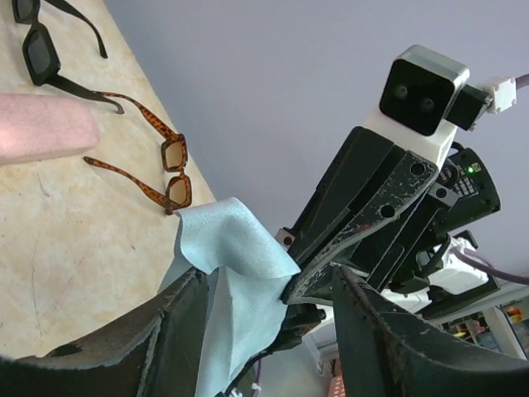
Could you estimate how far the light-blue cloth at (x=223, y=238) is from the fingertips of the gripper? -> about 0.028 m
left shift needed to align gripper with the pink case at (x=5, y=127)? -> yes
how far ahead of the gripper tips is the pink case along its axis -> about 0.205 m
